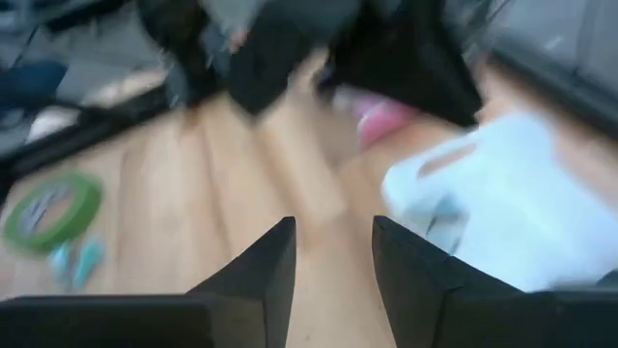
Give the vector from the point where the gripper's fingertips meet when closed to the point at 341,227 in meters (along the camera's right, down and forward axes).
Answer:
(0.026, 0.034, 0.214)

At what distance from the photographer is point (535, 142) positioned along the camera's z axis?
254 mm

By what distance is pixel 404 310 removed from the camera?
0.079 meters

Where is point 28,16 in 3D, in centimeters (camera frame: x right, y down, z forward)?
(-73.2, -41.9, 82.1)

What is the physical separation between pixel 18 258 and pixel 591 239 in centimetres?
62.2

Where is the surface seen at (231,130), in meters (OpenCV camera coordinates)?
(-0.110, -0.067, 0.459)

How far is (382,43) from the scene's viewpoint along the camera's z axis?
0.451 ft

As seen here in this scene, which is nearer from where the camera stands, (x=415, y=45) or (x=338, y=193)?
(x=415, y=45)

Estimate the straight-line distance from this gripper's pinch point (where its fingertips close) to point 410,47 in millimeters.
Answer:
86

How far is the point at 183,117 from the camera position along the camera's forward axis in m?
0.504

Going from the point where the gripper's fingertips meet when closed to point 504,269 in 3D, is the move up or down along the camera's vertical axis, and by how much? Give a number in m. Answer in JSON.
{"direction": "down", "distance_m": 0.059}

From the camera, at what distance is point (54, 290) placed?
361 millimetres

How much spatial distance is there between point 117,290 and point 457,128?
0.370 m

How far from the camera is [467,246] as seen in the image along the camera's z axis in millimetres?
279

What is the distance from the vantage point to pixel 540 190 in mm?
270

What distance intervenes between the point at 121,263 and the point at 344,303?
10.38 inches

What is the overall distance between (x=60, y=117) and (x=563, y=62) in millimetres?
797

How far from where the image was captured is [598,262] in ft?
0.786

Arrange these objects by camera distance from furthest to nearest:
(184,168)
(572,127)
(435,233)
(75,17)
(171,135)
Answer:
(75,17) > (171,135) > (184,168) > (572,127) > (435,233)

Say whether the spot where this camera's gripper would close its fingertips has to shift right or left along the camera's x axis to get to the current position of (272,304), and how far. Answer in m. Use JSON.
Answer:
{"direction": "left", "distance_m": 0.017}

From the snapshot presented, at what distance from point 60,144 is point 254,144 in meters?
0.355

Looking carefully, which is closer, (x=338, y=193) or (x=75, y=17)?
(x=338, y=193)

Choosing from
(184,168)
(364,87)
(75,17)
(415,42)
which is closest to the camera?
(415,42)

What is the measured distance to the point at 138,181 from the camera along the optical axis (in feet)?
1.444

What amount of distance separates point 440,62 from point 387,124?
8.99 inches

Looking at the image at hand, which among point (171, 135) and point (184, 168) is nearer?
point (184, 168)

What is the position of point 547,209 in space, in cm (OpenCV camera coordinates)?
(20.9, 2.9, 27.0)
